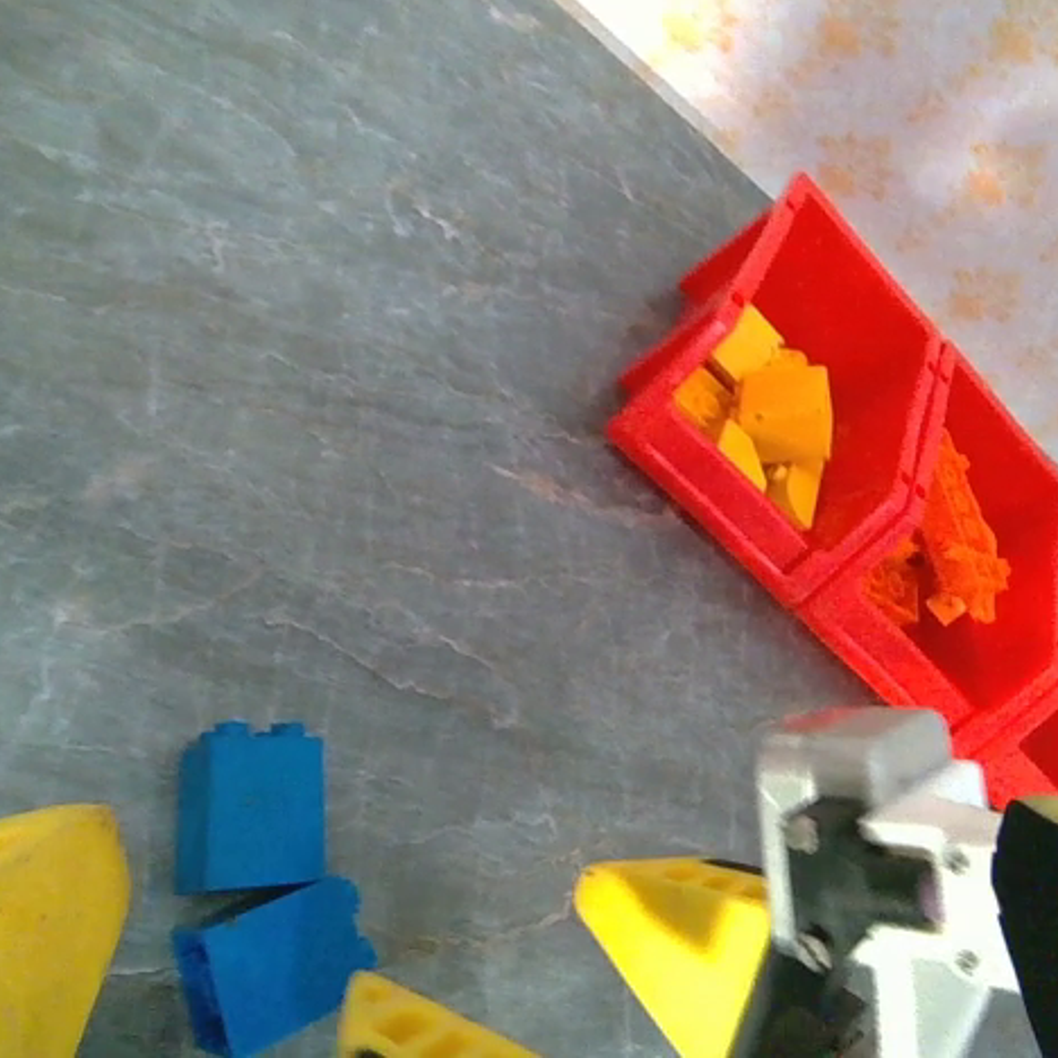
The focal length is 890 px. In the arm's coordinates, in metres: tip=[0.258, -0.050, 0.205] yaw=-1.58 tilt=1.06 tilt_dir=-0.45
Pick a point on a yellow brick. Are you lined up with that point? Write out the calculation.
Yellow brick: at (751, 344)
Going straight down, the gripper lands at: (119, 908)
Error right in the image ≈ 0.230 m
Error up in the image ≈ 0.256 m
Image right, in the arm's axes = (cos(yaw), sin(yaw)) = (cos(-1.58), sin(-1.58)) = (-0.009, -1.000)
Image up, in the arm's axes = (-sin(yaw), cos(yaw)) = (1.000, -0.009)
Move = error right × image right + error up × image up = 0.230 × (-0.009, -1.000) + 0.256 × (1.000, -0.009) = (0.254, -0.232) m
New position = tip + move = (0.258, -0.050) + (0.254, -0.232) = (0.512, -0.282) m
Distance to move = √(0.254² + (-0.232)²) = 0.344 m
Lined up (within 0.02 m)? 0.344 ≥ 0.02, so no
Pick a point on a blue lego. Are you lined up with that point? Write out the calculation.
Blue lego: at (249, 787)
Going straight down, the gripper lands at: (119, 908)
Error right in the image ≈ 0.021 m
Error up in the image ≈ 0.029 m
Image right, in the arm's axes = (cos(yaw), sin(yaw)) = (cos(-1.58), sin(-1.58)) = (-0.009, -1.000)
Image up, in the arm's axes = (-sin(yaw), cos(yaw)) = (1.000, -0.009)
Move = error right × image right + error up × image up = 0.021 × (-0.009, -1.000) + 0.029 × (1.000, -0.009) = (0.029, -0.021) m
New position = tip + move = (0.258, -0.050) + (0.029, -0.021) = (0.287, -0.071) m
Distance to move = √(0.029² + (-0.021)²) = 0.036 m
Lined up (within 0.02 m)? 0.036 ≥ 0.02, so no
